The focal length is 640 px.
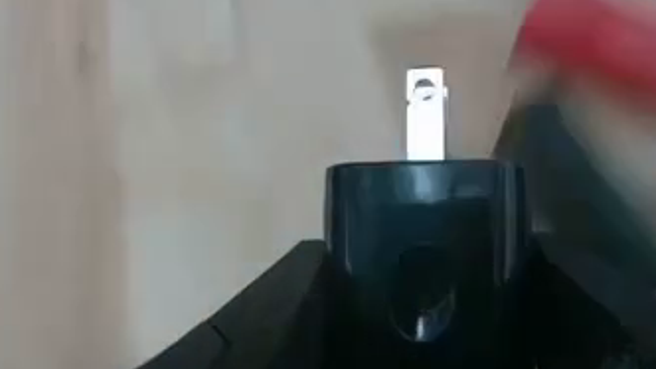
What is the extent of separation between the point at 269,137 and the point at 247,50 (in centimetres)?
3.7

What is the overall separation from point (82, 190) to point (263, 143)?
0.184 feet

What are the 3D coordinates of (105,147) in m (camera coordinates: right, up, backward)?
(-0.069, 0.012, -0.205)

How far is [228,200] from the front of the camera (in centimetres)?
19.5

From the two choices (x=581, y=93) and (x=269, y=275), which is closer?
(x=269, y=275)

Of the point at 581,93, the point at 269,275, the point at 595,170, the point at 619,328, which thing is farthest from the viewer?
the point at 581,93

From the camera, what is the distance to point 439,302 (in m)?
0.087

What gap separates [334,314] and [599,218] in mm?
93

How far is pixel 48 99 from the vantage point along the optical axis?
21.3cm

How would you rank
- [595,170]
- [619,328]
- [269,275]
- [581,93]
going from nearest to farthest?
[619,328] → [269,275] → [595,170] → [581,93]

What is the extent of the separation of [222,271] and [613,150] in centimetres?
12.8

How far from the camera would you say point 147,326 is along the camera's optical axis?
0.583 ft

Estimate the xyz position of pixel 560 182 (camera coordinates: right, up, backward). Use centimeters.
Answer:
(6.0, 0.1, -16.2)

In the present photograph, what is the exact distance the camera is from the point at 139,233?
7.50 inches

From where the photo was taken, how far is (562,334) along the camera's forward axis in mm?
84

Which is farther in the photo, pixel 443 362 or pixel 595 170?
pixel 595 170

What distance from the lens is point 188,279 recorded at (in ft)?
0.603

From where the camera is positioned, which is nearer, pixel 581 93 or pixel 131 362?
pixel 131 362

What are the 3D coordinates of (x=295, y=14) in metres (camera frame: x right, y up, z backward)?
(-0.011, 0.062, -0.230)

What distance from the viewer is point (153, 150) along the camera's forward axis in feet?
0.668

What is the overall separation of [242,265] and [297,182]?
3.1cm

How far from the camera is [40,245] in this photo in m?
0.189

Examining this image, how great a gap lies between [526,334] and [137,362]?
4.65 inches
